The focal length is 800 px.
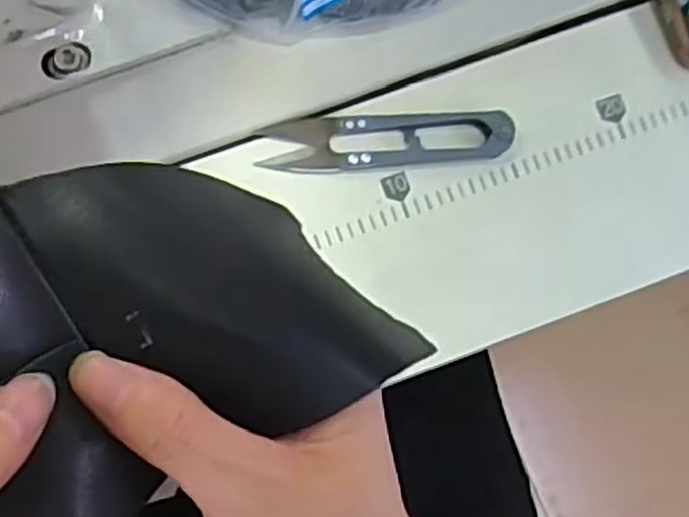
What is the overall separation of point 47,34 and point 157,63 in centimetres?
4.6

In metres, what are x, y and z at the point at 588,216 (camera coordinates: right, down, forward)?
(0.097, -0.015, 0.365)

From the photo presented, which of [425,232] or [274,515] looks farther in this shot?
[425,232]

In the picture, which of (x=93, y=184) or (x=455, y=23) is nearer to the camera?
(x=93, y=184)

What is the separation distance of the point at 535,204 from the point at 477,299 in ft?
0.151

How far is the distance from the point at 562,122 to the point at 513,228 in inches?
2.03

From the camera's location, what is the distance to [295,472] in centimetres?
20.7

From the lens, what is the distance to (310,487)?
208 millimetres

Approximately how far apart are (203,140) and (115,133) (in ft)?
0.118

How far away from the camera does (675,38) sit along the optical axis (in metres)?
0.386

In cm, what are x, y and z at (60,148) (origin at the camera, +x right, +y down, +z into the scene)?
(-11.2, -4.4, 31.1)

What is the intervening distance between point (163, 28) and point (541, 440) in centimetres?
94.2

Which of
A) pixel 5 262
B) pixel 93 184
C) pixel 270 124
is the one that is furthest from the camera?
pixel 270 124

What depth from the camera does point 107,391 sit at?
198 mm

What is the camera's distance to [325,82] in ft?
1.130

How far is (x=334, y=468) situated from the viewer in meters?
0.212

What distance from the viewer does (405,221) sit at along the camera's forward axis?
34.9 cm

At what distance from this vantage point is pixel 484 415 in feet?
1.773

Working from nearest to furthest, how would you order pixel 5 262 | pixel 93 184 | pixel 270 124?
pixel 5 262 < pixel 93 184 < pixel 270 124

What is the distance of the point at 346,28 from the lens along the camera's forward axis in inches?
13.72

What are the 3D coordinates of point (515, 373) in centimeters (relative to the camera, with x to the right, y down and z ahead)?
(21.8, 15.6, 111.9)

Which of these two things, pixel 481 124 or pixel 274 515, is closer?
pixel 274 515

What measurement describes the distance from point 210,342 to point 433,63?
191 mm
